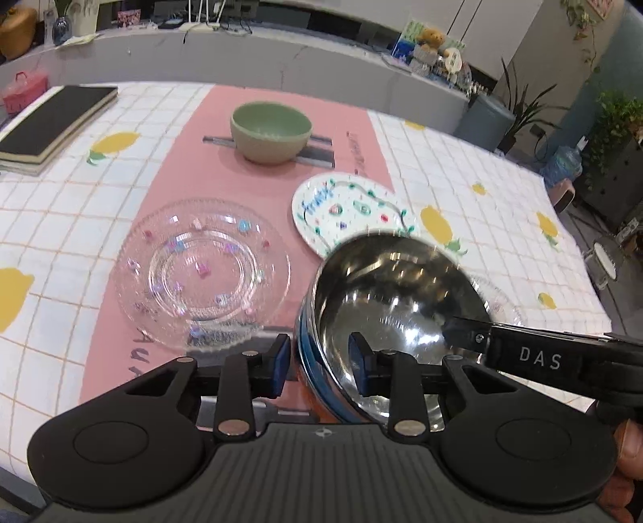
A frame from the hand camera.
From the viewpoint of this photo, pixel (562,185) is 154.8 cm away.
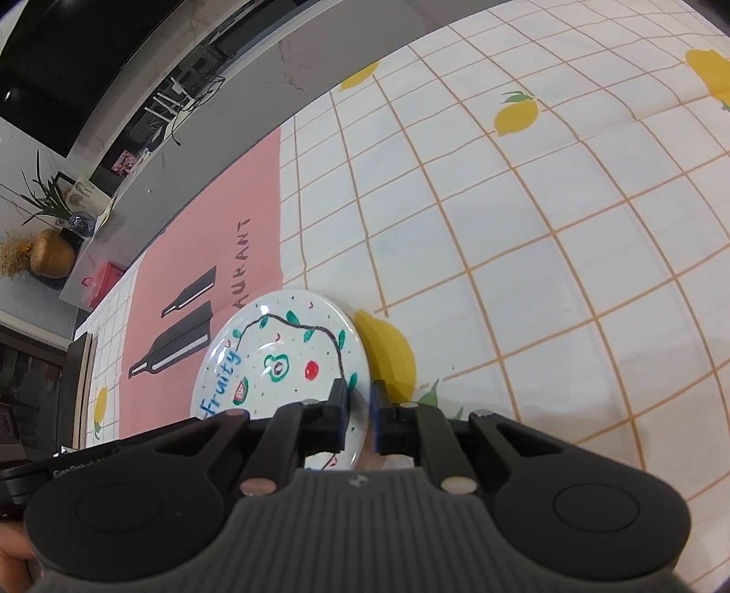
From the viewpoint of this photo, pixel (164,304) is 33.7 cm away.
